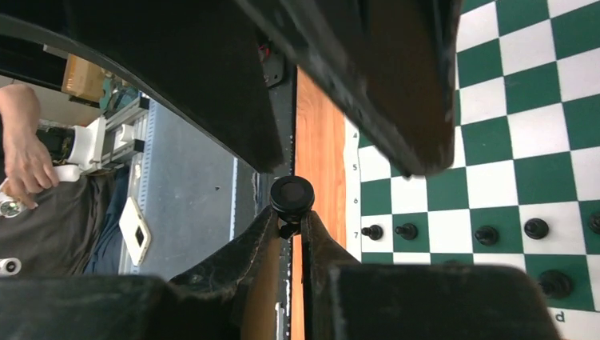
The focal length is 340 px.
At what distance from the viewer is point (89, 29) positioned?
0.369 feet

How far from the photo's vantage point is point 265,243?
0.336 feet

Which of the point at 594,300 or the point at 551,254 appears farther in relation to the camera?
the point at 551,254

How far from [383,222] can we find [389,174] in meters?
0.05

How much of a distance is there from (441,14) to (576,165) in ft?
0.81

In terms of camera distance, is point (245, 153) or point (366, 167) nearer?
point (245, 153)

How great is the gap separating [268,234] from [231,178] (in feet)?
1.47

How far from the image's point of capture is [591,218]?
22.9 centimetres

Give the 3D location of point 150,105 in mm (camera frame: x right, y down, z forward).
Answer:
(-368, -159, 848)

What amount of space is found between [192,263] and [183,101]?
51.4 centimetres

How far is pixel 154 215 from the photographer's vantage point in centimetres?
72.7

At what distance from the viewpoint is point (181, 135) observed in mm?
699

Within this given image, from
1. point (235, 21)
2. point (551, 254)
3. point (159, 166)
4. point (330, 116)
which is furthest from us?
point (159, 166)

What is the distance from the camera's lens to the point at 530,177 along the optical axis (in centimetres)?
26.2

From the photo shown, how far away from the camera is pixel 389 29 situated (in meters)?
0.06

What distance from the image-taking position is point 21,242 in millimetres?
907

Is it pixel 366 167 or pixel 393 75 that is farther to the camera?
pixel 366 167

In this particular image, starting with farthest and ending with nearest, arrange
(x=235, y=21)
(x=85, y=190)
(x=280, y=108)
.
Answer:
(x=85, y=190)
(x=280, y=108)
(x=235, y=21)

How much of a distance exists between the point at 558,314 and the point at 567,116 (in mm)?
144

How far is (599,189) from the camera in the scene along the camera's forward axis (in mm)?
232

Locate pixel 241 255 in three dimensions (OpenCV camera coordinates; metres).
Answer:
(-0.016, 0.023, 0.092)

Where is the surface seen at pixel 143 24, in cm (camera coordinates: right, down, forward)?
(-5.5, -5.1, 12.1)

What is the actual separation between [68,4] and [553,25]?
1.063ft
